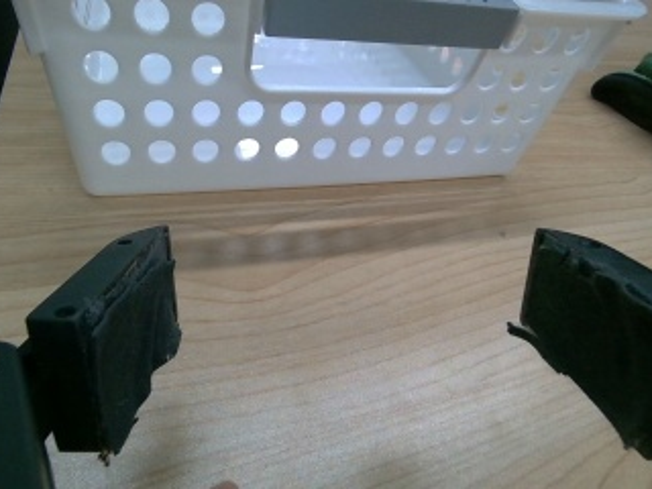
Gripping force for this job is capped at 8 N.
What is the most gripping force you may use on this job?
You may use at most 8 N of gripping force.
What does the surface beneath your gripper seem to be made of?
It seems to be made of wood or a wood-look laminate.
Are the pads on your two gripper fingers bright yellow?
No, they're black.
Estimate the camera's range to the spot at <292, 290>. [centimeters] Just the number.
15.1
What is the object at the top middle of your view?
A white basket.
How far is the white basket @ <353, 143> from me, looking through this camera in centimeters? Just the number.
17.5
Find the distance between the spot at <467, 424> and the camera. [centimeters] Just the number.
13.0
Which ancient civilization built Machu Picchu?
The Inca.
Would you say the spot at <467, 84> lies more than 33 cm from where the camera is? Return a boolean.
False
